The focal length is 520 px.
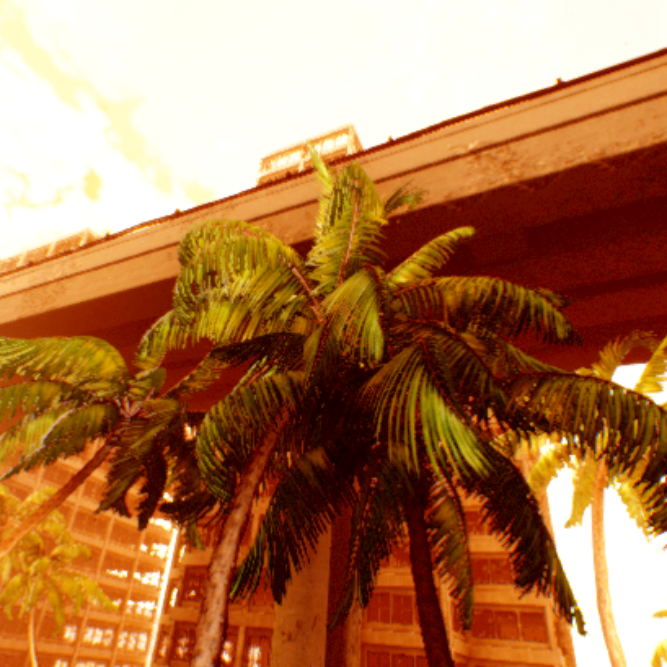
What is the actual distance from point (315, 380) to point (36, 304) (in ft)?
66.6

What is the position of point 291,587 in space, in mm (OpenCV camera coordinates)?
(-1317, 7387, 15327)

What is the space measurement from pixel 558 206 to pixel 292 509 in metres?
12.7

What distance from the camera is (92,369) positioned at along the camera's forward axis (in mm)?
10905

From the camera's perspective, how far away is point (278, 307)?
28.8 feet

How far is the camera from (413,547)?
7914mm

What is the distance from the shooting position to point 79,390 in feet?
36.7

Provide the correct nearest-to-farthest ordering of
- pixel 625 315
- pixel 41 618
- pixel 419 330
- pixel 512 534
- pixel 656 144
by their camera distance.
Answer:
pixel 512 534
pixel 419 330
pixel 656 144
pixel 625 315
pixel 41 618

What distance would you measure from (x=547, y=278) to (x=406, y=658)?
3234 centimetres

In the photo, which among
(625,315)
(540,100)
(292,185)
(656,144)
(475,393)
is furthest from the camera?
(625,315)

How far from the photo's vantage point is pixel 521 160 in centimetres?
1540

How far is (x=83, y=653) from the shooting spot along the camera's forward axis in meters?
46.9

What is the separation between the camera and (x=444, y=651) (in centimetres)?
678

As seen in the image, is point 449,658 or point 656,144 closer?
point 449,658

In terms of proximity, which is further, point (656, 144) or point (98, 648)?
point (98, 648)

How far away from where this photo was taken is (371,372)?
8787 mm

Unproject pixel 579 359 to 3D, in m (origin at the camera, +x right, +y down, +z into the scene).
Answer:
(10.19, 1.05, 23.07)

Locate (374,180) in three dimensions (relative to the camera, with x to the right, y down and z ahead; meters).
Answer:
(1.24, -5.04, 17.16)

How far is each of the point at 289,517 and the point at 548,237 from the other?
14393mm

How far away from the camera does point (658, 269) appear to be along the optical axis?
18.1 metres

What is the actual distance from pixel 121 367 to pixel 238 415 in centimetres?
505

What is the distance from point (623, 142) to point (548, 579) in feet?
38.5

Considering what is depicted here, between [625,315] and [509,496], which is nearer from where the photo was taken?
[509,496]
